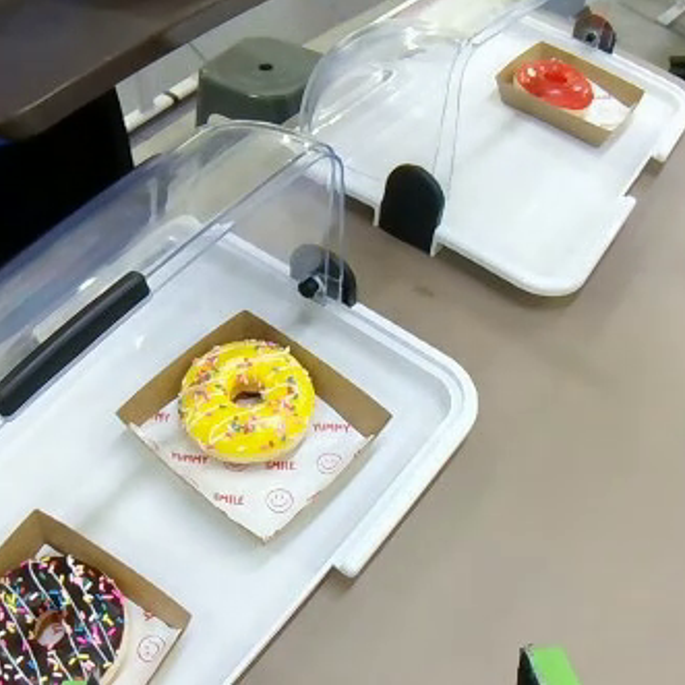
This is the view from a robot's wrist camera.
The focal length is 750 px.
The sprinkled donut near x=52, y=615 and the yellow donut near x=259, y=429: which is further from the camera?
yellow donut

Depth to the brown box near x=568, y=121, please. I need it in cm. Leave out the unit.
70.1

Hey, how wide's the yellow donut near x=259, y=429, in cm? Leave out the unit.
9.0

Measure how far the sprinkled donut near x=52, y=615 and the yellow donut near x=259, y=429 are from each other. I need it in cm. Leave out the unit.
17.8

